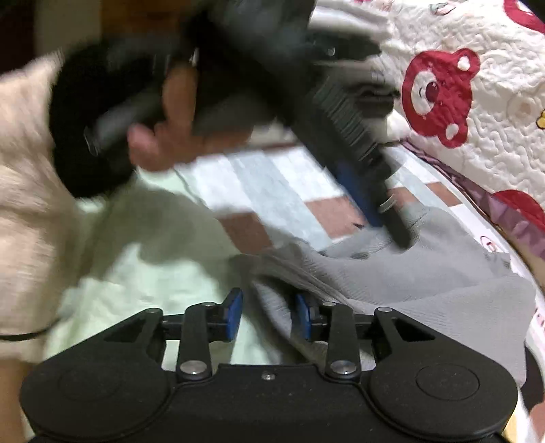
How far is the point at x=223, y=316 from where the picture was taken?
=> 9.3 cm
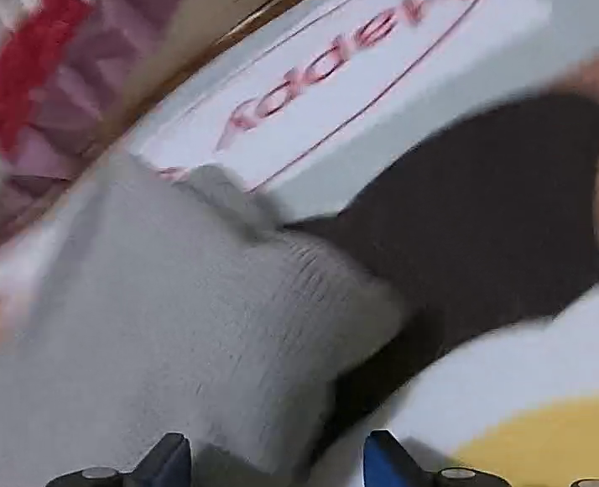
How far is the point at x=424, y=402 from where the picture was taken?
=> 16.9 cm
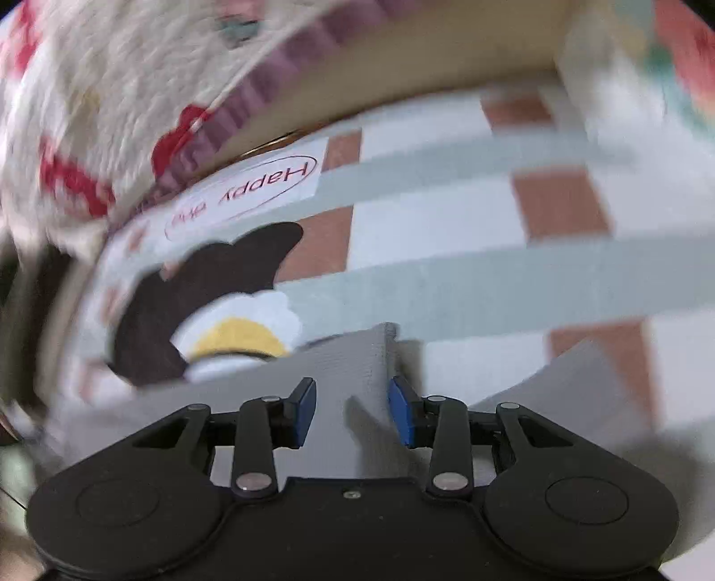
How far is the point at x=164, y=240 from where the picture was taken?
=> 43.8 cm
